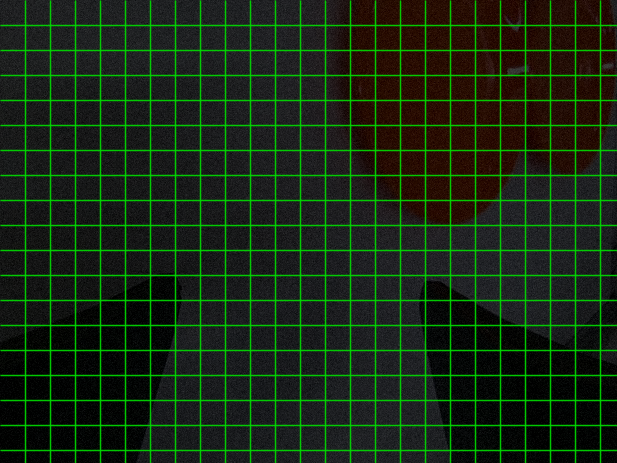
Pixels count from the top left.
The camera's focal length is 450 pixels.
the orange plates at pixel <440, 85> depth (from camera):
24.0 centimeters
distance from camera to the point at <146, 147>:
14.8 centimeters
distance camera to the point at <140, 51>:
14.4 centimeters
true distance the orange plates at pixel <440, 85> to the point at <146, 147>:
16.3 centimeters
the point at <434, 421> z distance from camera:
27.6 centimeters
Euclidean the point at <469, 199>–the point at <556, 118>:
11.9 centimeters
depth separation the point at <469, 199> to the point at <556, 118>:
5.9 centimeters
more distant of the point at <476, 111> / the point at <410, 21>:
the point at <476, 111>
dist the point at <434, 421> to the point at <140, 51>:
25.7 centimeters
